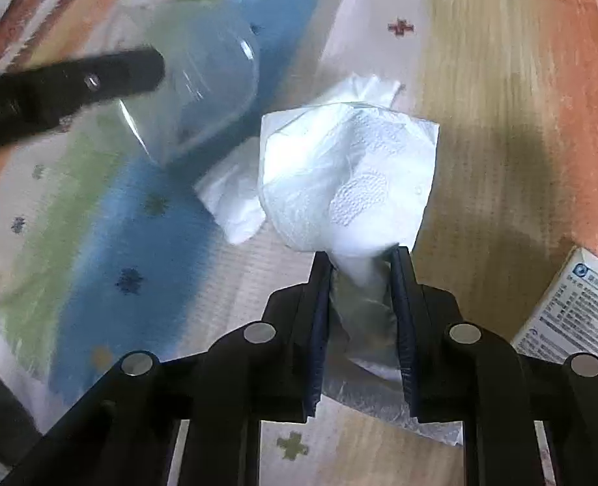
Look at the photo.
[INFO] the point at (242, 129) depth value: 11.0 inches
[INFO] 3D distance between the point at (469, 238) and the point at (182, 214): 7.3 inches
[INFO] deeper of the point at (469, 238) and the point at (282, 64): The point at (282, 64)
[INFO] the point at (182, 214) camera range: 10.6 inches
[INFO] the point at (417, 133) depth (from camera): 4.5 inches
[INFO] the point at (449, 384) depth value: 2.8 inches
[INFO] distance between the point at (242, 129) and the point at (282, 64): 2.6 inches
